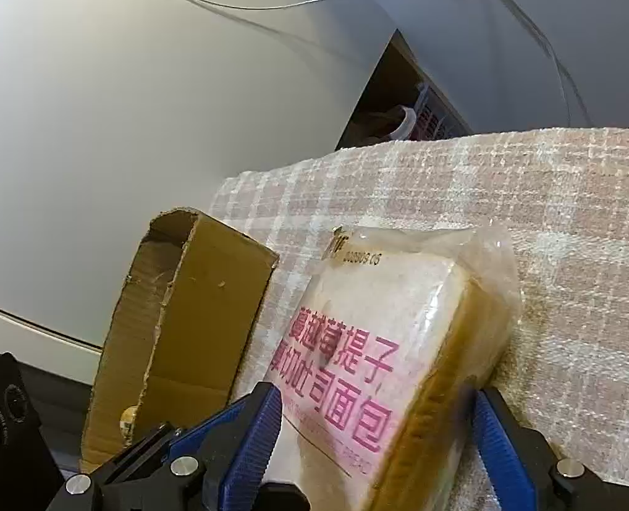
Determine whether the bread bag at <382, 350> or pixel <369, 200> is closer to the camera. The bread bag at <382, 350>.
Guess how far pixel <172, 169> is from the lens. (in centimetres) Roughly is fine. 40 centimetres.
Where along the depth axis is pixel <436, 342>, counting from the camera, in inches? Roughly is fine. 4 inches.
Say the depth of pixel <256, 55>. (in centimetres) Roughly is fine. 44 centimetres.
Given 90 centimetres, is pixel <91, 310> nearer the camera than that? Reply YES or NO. YES.
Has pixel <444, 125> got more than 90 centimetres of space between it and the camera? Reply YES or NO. NO.
